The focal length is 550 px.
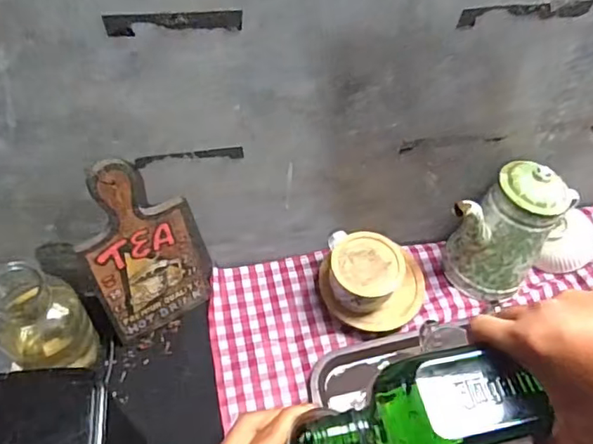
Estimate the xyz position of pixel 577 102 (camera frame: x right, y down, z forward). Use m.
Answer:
(0.358, -0.152, 0.704)

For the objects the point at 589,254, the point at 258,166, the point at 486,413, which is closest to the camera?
the point at 486,413

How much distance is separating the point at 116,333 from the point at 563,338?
0.606 metres

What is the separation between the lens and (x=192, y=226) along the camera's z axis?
0.739 m

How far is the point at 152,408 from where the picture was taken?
74.2cm

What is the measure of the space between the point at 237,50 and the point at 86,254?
30.3cm

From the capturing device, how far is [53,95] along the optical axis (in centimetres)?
53.4

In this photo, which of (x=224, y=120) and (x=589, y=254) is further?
(x=589, y=254)

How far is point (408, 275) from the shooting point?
2.710ft

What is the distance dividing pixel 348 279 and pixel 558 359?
43.4cm

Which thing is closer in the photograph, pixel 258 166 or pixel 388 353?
pixel 258 166

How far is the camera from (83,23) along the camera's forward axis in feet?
1.569

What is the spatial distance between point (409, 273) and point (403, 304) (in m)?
0.047

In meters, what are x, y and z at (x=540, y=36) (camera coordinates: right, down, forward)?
(0.263, -0.199, 0.595)

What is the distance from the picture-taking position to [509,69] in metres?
0.630

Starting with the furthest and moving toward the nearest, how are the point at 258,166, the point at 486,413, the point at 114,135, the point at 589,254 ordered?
1. the point at 589,254
2. the point at 258,166
3. the point at 114,135
4. the point at 486,413

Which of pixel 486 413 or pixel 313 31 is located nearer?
pixel 486 413

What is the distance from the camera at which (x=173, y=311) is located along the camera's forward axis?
0.796 meters

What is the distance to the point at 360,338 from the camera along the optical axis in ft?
2.605

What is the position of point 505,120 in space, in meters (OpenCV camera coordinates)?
(0.267, -0.130, 0.706)

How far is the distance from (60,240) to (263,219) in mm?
275

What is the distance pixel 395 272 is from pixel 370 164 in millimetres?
155

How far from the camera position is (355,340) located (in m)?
0.794
